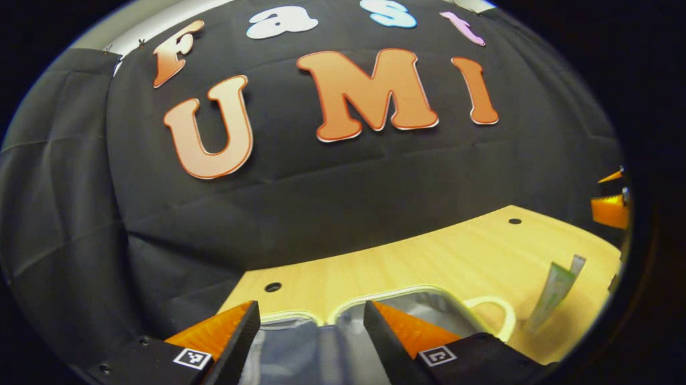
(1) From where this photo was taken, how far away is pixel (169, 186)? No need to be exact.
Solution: It's 57 centimeters away.
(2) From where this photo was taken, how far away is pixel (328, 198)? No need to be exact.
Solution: It's 67 centimeters away.
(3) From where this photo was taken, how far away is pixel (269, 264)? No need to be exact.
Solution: It's 71 centimeters away.
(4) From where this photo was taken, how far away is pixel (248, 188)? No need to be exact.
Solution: It's 62 centimeters away.
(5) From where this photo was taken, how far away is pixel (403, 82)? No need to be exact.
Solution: It's 60 centimeters away.
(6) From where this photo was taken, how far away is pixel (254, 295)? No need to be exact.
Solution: It's 53 centimeters away.
